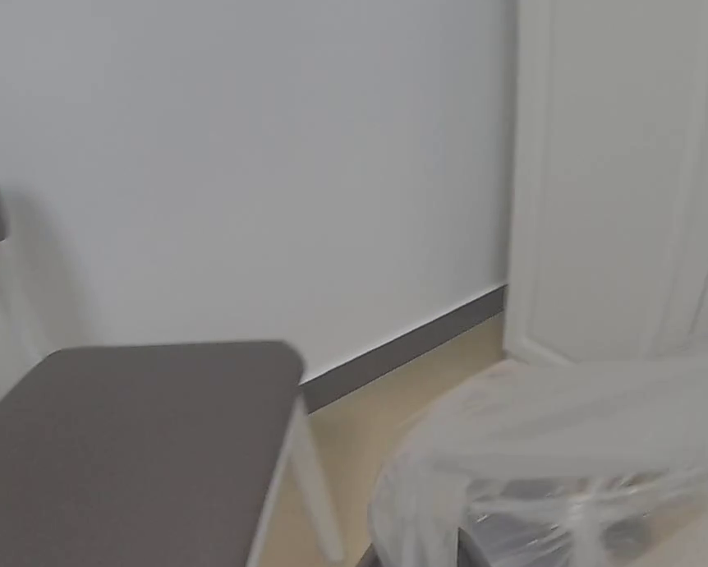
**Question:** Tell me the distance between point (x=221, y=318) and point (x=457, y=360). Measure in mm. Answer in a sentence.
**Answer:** The 3D distance between point (x=221, y=318) and point (x=457, y=360) comes to 615 millimeters.

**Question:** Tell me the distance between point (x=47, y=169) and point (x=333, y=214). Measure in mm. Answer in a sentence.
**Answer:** The 3D distance between point (x=47, y=169) and point (x=333, y=214) comes to 510 millimeters.

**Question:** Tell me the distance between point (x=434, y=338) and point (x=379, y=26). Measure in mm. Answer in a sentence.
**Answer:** The 3D distance between point (x=434, y=338) and point (x=379, y=26) comes to 773 millimeters.

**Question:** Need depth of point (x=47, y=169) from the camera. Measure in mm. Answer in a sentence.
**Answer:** Judging by eye, point (x=47, y=169) is 564 millimeters from the camera.

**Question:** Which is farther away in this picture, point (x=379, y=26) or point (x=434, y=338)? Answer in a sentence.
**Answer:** Of the pair point (x=379, y=26) and point (x=434, y=338), the one farther out is point (x=434, y=338).

